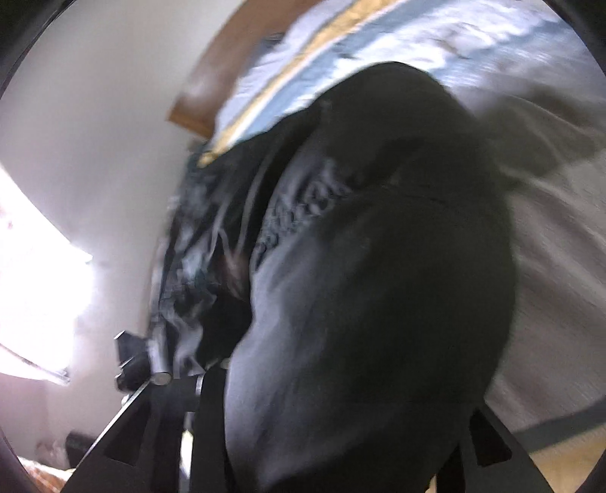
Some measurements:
Between the spot at pixel [322, 217] and the spot at pixel [372, 265], the one more in the foreground is the spot at pixel [372, 265].
A string stretched from the spot at pixel [282, 362] to the spot at pixel [322, 217] would measure 0.058 metres.
Between the spot at pixel [451, 228] and the spot at pixel [198, 203], the one that comes first in depth is the spot at pixel [451, 228].
